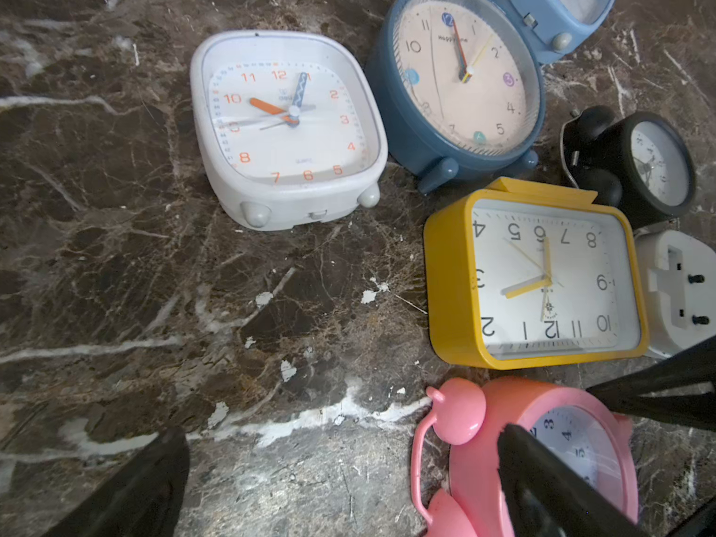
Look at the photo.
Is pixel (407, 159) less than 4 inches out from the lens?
No.

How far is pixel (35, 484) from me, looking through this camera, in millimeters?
128 millimeters.

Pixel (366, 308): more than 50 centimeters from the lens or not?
No.

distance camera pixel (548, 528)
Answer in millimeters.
83 millimeters.

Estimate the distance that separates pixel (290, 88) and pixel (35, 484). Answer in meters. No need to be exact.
0.20 meters.

